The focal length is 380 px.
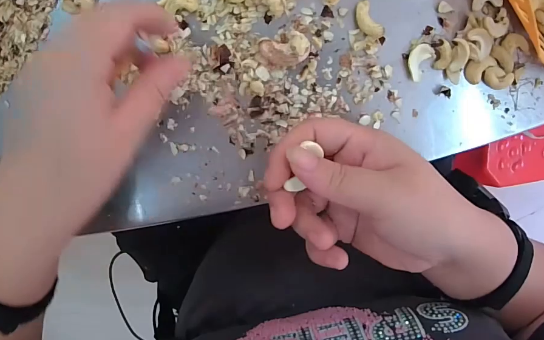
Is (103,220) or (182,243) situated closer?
(103,220)

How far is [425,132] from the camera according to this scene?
0.794ft

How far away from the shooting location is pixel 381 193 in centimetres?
17.4

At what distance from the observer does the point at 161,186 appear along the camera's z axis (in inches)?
10.15

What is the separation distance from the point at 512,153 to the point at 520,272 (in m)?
0.33

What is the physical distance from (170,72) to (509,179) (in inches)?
20.39

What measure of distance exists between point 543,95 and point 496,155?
0.27 meters

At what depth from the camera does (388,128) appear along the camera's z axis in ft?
0.79

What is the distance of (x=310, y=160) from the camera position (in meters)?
0.18

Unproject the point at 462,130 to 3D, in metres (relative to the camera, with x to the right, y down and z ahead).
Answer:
(0.136, -0.024, 0.241)

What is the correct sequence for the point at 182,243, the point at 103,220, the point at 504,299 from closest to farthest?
the point at 504,299
the point at 103,220
the point at 182,243

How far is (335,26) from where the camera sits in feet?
0.73

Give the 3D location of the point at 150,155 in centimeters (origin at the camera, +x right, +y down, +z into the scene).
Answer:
(-8.5, -0.9, 25.1)

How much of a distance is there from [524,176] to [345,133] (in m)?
0.46

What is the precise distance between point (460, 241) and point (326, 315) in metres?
0.11

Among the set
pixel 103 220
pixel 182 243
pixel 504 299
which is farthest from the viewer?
pixel 182 243

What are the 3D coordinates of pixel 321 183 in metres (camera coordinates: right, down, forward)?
(0.024, 0.007, 0.178)

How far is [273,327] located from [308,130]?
0.455ft

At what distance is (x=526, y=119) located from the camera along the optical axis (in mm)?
237

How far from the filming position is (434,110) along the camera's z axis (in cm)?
23.7

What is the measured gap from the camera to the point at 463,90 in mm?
233

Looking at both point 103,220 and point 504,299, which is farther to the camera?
point 103,220
